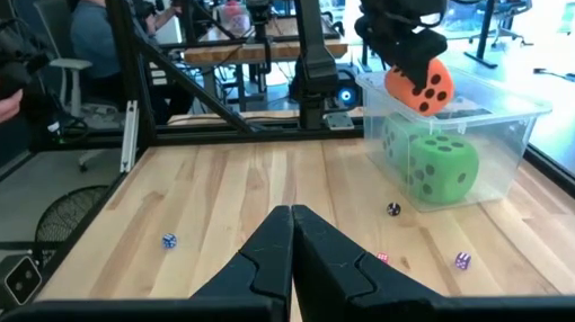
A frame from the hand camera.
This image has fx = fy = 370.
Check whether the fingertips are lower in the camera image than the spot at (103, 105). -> Yes.
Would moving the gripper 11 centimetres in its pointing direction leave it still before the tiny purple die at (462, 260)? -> Yes.
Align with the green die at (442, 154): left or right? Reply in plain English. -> The answer is right.
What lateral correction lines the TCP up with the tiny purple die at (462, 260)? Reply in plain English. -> About 22.6 centimetres right, I think.
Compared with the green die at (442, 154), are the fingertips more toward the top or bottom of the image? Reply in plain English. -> The fingertips are closer to the bottom edge than the green die at (442, 154).
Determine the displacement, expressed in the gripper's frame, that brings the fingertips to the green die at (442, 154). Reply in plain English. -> Move 22.6 centimetres right, 10.5 centimetres down and 36.0 centimetres forward.
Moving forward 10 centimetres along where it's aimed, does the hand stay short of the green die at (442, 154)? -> Yes.
